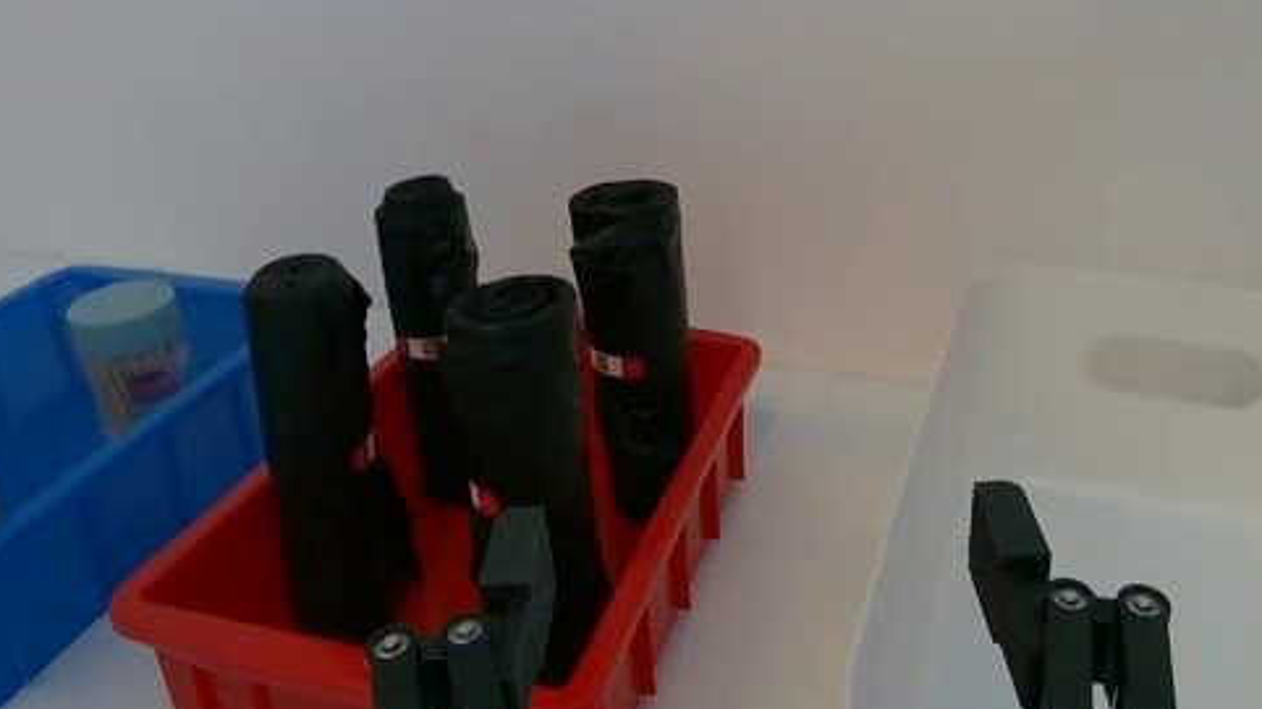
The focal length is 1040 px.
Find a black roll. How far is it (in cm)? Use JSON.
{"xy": [349, 545], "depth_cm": 39.8}
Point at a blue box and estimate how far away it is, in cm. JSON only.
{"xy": [92, 503], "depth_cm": 42.2}
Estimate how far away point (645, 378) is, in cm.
45.4
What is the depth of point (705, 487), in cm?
46.7
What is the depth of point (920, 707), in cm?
38.2
